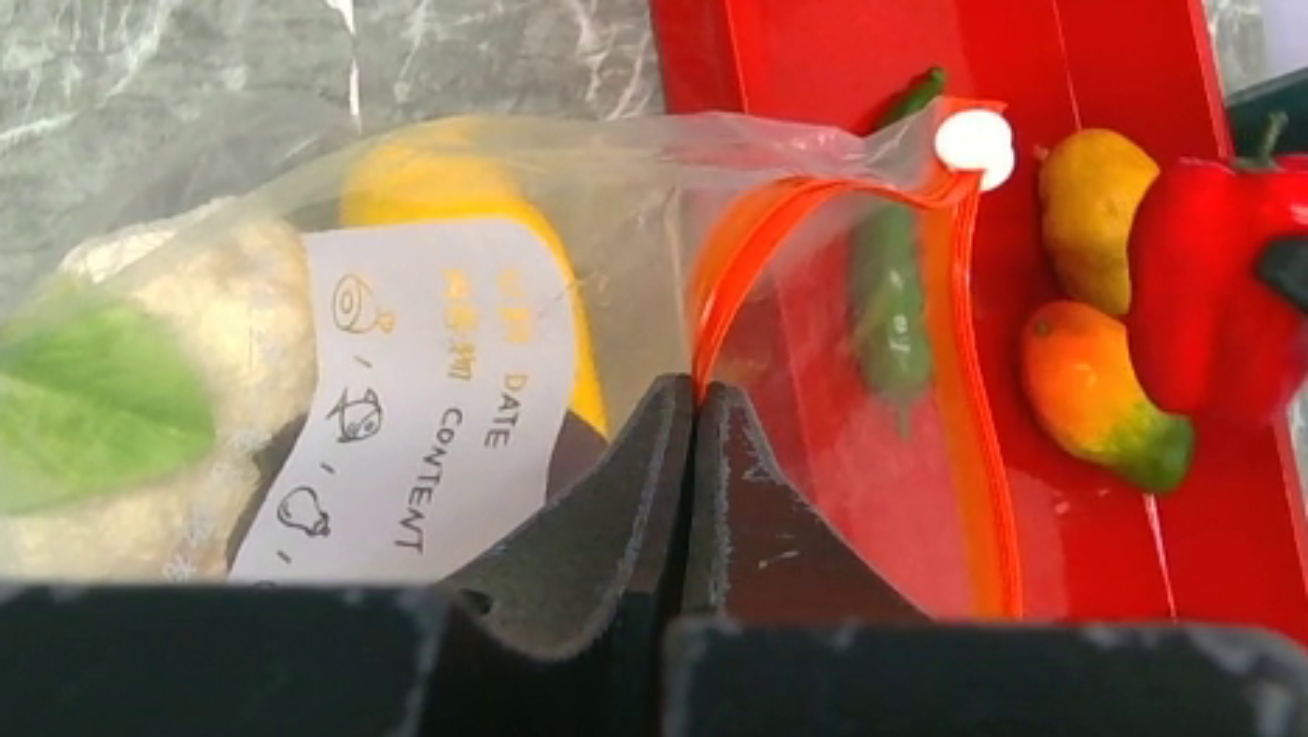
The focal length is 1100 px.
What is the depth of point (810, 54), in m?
0.488
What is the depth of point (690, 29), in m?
0.418
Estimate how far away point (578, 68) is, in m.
0.425
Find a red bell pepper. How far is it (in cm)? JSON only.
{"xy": [1222, 351], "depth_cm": 35.2}
